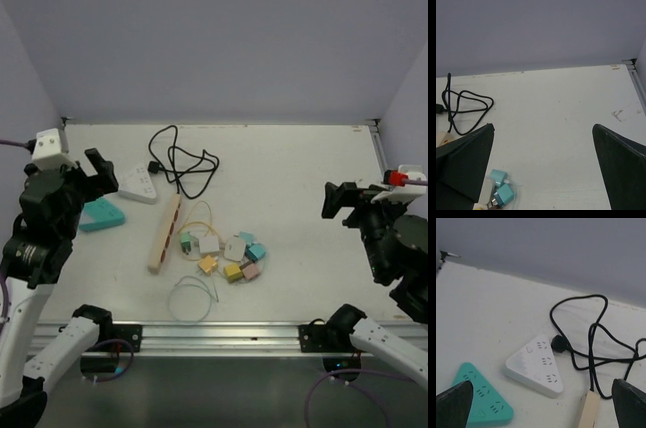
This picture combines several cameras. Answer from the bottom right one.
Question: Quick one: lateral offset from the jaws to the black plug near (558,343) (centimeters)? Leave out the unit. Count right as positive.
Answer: +1.6

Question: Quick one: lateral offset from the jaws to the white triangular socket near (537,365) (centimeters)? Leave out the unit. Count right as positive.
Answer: -3.1

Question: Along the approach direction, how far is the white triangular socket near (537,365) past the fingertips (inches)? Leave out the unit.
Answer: 8.8

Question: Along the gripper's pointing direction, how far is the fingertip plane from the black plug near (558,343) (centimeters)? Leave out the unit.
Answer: 29.3

